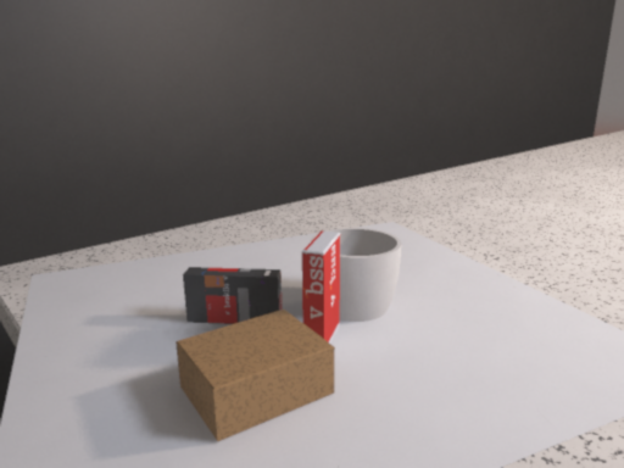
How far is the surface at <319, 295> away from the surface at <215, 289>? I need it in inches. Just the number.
3.3
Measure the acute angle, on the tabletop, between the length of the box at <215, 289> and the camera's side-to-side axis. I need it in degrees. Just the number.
5
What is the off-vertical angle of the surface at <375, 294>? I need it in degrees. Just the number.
9
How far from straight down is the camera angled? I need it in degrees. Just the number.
72
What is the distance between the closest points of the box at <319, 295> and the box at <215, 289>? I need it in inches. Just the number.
1.0
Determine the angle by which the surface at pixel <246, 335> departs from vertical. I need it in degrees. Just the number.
90
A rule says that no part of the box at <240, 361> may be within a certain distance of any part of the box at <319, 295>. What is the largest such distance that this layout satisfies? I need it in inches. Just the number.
0.3
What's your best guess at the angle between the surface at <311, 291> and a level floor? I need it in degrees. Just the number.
90
